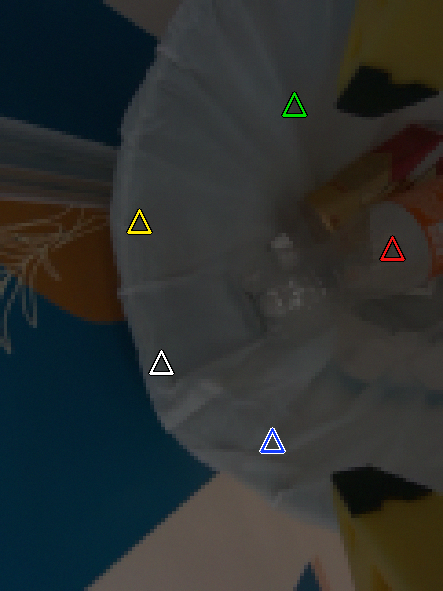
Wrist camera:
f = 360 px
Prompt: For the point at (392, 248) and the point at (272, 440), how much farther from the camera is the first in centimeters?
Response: 6.0 cm, approximately.

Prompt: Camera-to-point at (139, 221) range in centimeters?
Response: About 23.0 cm from the camera.

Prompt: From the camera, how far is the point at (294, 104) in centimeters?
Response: Estimated at 23.5 cm.

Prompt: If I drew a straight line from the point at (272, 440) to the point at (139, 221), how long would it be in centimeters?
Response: Around 15.2 cm, point to point.

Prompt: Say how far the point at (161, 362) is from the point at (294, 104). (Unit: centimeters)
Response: 18.6 cm

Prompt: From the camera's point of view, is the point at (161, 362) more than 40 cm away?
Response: no

